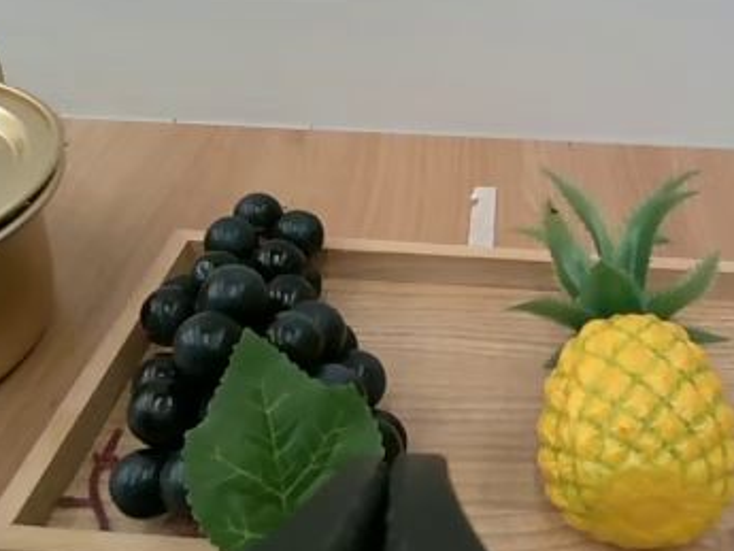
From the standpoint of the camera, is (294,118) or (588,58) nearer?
(588,58)

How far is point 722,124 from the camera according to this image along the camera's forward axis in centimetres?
45.0

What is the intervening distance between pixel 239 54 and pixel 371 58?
0.075m

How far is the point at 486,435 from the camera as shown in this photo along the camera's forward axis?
280mm

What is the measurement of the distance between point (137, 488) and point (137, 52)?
0.314 meters

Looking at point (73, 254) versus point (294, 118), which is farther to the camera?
point (294, 118)

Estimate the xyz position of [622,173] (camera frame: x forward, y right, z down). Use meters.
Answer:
(0.440, 0.140, -0.056)

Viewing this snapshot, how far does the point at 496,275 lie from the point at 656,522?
0.147 metres

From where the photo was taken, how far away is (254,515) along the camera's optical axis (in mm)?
219

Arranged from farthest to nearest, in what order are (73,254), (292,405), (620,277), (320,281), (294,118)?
(294,118), (73,254), (320,281), (620,277), (292,405)

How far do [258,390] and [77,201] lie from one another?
252 mm

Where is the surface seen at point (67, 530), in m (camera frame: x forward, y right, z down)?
(0.242, -0.082, 0.071)

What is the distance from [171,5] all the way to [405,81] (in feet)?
0.437

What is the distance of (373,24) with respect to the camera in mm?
454

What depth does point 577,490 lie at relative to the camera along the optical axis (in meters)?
0.217

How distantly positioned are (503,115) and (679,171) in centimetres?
10.6

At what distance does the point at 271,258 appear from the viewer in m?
0.311

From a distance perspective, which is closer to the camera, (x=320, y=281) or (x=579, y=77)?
(x=320, y=281)

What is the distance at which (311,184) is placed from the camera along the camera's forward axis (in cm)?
44.5

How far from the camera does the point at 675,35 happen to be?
1.400ft

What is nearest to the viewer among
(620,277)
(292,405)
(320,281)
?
(292,405)

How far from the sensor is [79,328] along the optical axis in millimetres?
356

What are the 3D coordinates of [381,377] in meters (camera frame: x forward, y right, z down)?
(0.273, 0.005, 0.033)
